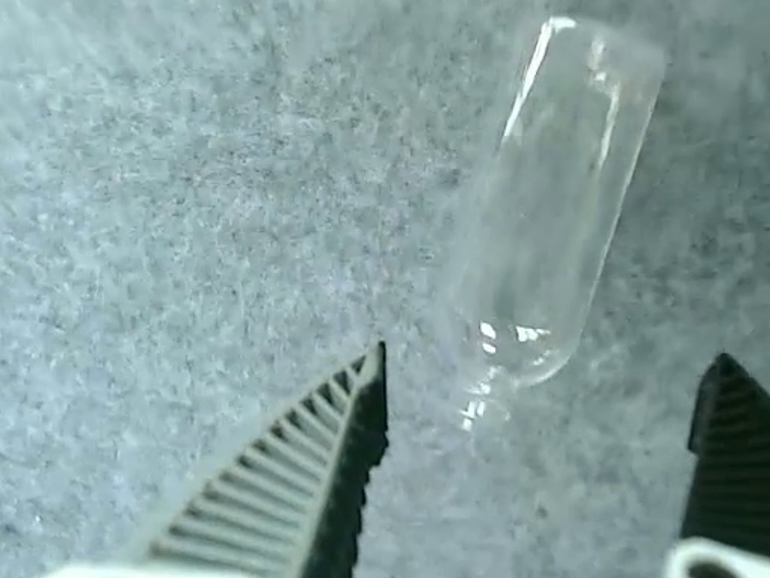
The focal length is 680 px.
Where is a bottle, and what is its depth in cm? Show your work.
Location: (544, 202)
Edges: (471, 426), (600, 25)
Size in pixels = sqrt((600 - 471)^2 + (426 - 25)^2) = 421 px
Physical size: about 13.6 cm
Depth = focal length * physical size / size in pixels = 680 * 13.6 / 421 = 22.0 cm
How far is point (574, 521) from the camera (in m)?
0.218
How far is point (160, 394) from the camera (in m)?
0.250
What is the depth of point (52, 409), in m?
0.260
